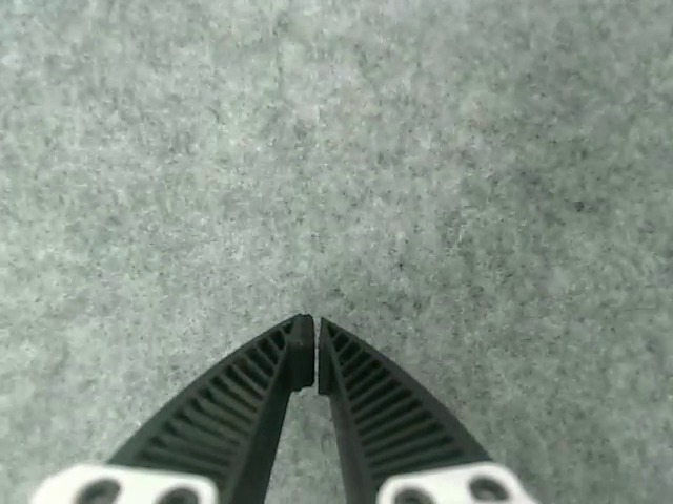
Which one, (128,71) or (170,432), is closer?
(170,432)

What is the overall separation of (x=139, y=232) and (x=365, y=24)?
96 millimetres

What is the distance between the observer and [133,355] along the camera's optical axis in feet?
0.476

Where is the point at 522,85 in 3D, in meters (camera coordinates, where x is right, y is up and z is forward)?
(0.058, 0.050, 0.147)

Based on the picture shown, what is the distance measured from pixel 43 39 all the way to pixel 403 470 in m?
0.166

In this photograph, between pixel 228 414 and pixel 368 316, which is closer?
pixel 228 414

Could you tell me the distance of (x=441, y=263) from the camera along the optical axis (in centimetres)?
14.4

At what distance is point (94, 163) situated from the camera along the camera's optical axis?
5.91 inches

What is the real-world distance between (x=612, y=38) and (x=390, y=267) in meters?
0.099

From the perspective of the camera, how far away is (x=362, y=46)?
150 mm

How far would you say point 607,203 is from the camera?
5.65 inches

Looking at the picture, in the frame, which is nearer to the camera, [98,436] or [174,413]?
[174,413]

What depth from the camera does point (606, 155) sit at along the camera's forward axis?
14.5 cm

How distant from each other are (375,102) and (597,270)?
0.084 meters

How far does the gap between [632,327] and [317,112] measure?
0.374ft

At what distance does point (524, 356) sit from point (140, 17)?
0.522 feet

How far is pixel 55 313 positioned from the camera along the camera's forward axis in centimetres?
14.7

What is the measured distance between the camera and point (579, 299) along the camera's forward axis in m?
0.142

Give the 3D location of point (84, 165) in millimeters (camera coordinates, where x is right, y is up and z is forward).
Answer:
(-78, 26, 150)

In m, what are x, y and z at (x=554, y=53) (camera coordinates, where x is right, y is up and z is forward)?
(0.068, 0.060, 0.148)

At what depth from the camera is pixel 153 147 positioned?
150 millimetres
